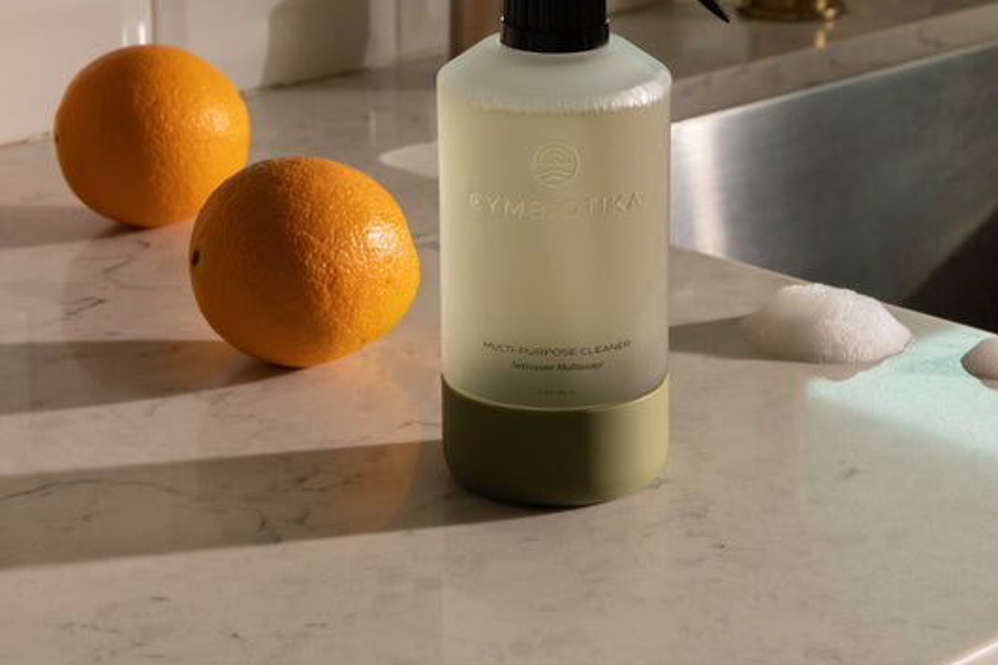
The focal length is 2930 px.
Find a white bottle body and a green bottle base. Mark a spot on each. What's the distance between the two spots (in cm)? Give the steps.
White bottle body: pixel (555, 224), depth ≈ 92.7 cm
Green bottle base: pixel (555, 448), depth ≈ 95.4 cm
Gap across the image ≈ 7.4 cm
Depth gap = 95.4 - 92.7 = 2.7 cm
Straight-line distance = √(gap across the image² + depth gap²) = √(7.4² + 2.7²) = 7.9 cm
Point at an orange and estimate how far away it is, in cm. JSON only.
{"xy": [301, 260], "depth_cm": 103.7}
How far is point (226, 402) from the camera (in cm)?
104.7
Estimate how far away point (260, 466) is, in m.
0.997
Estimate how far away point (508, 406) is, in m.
0.949
